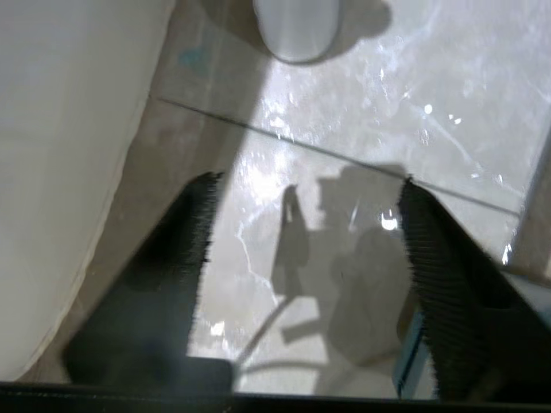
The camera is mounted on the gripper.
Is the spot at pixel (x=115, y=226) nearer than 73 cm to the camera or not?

Yep.

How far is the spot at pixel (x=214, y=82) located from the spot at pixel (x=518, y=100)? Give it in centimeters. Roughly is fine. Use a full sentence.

The real-world distance between the spot at pixel (x=214, y=82) and the spot at pixel (x=518, y=100) is approximately 23 cm.

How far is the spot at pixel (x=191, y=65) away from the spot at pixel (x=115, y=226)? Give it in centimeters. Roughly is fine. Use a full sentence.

Measured point to point, the spot at pixel (x=191, y=65) and the spot at pixel (x=115, y=226) are 15 cm apart.

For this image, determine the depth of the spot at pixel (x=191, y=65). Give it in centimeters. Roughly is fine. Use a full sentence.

The distance between the lens and the spot at pixel (x=191, y=65) is 30 cm.

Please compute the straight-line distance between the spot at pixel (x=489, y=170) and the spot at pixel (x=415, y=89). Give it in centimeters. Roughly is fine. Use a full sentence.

A string stretched from the spot at pixel (x=489, y=170) to the spot at pixel (x=415, y=89) would measure 8 cm.

